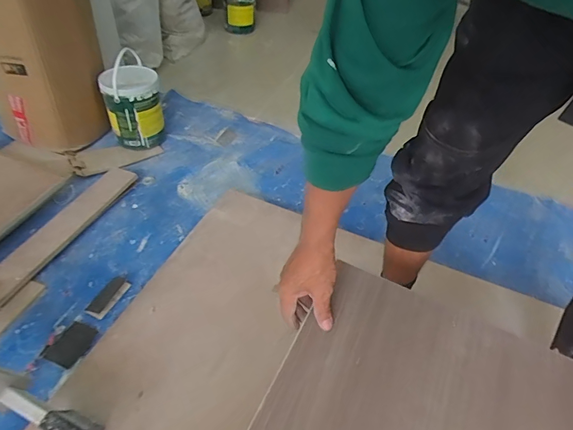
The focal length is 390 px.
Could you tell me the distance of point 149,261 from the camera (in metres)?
0.981

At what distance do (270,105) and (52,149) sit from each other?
0.758 m

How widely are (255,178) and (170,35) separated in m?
0.833

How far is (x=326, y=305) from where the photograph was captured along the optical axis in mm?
532

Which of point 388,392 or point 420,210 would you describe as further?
point 420,210

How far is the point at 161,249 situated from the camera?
1.010 m

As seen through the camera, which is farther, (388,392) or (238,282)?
(238,282)

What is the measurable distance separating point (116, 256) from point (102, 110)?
1.789 feet

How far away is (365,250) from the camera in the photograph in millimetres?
1032

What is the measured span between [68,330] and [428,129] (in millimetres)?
812

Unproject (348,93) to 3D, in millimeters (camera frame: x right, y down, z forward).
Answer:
(55, -108, 350)

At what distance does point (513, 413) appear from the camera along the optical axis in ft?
1.601

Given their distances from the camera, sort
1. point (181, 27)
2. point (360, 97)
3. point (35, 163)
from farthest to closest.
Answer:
point (181, 27), point (35, 163), point (360, 97)

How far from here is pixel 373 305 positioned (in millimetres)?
580

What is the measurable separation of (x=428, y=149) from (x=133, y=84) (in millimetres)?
927

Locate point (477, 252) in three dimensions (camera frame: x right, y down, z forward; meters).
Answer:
(0.523, 0.102, 1.078)

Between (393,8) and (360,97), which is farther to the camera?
(360,97)

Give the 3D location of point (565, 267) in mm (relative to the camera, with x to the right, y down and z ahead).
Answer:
(753, 143, 1063)

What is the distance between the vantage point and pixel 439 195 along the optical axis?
1.928 feet

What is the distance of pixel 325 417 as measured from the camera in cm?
46.8

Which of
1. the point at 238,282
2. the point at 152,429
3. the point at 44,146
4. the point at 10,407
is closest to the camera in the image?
the point at 10,407

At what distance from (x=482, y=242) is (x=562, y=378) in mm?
623

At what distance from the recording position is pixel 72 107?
1198 millimetres
